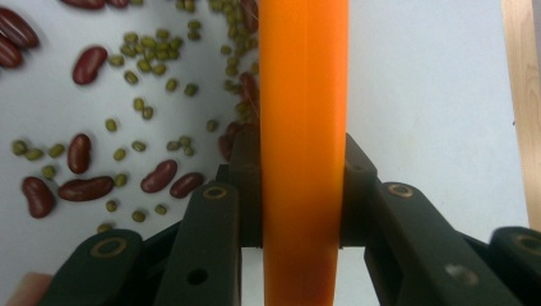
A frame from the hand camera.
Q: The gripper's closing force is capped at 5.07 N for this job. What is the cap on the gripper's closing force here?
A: The closing force is capped at 5.07 N.
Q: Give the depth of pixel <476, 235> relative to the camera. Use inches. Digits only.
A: 9.8
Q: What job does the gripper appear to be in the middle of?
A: Sweeping or sorting beans
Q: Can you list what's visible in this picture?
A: There are dark red beans, small green beans, a bright orange strip-like object, black gripper parts, a white surface, a bit of wood-coloured surface at the right and what looks like a fingertip at the lower left.
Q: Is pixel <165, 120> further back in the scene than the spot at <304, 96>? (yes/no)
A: yes
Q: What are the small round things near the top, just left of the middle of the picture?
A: They are small green beans that look like mung beans.
